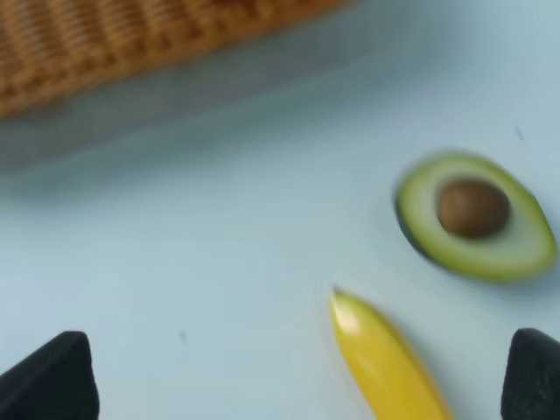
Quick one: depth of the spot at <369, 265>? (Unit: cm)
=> It's about 29.6 centimetres away.
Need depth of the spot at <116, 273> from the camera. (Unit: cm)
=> Around 29.0 centimetres.
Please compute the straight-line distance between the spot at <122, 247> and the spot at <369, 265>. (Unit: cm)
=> The distance is about 13.7 centimetres.
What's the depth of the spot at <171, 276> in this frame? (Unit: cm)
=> I'd estimate 29.0 centimetres.
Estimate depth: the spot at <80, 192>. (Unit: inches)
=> Around 11.6 inches.
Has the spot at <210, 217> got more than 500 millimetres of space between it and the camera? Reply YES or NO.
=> NO.
